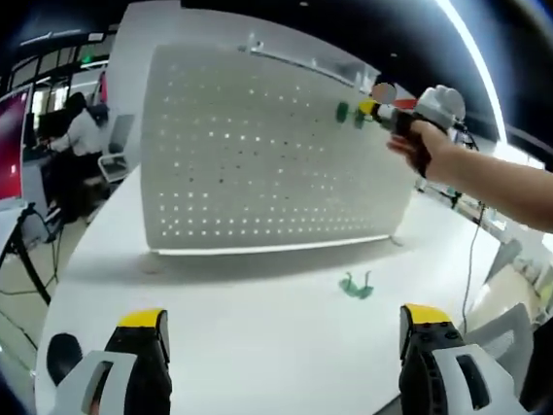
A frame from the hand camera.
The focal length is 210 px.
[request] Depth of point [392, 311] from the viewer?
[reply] About 31.9cm.
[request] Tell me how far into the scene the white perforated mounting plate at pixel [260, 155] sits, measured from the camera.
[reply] About 34.5cm.
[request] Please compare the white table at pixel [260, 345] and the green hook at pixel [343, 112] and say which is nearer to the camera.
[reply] The white table.
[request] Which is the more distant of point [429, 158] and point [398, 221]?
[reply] Point [398, 221].
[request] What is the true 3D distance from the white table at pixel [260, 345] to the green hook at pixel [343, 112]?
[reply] About 42.3cm.
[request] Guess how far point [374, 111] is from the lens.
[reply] About 31.2cm.
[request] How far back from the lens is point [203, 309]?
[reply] About 27.1cm.
